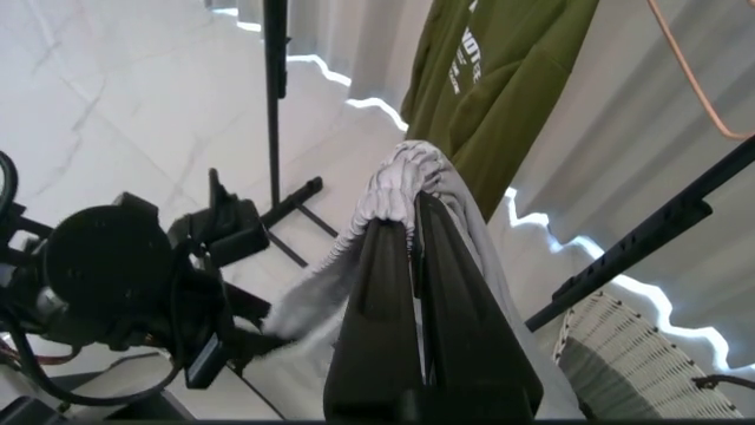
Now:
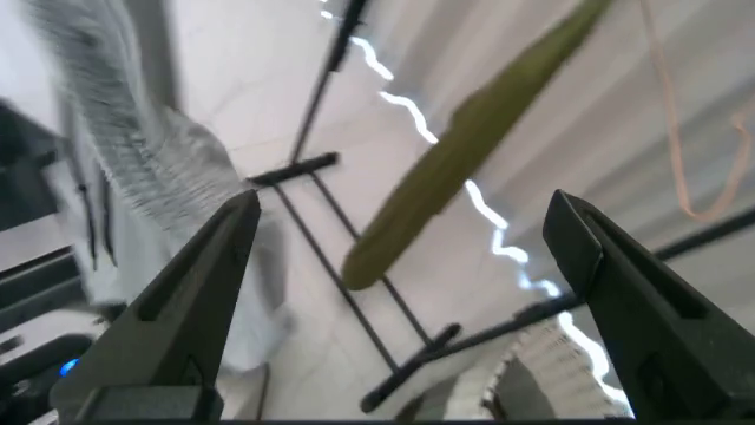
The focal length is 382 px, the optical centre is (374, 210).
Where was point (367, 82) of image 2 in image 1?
[330, 95]
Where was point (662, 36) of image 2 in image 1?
out of view
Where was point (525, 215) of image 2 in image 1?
[530, 182]
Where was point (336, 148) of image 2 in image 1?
[317, 172]
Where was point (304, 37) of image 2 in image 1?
[253, 72]
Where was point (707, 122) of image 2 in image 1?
[695, 17]
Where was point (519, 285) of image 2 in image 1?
[551, 250]
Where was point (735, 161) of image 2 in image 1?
[742, 48]
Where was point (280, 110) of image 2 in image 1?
[248, 153]
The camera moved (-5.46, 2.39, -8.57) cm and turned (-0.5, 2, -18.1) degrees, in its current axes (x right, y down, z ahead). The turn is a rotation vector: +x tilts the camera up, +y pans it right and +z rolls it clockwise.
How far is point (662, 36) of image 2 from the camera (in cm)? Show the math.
Same point in image 1: out of view, so can't triangulate
Depth by eye ~ 95.2 cm
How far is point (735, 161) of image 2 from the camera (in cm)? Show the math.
Same point in image 1: (742, 48)
Lens distortion: too large to triangulate
Depth by eye ~ 92.0 cm
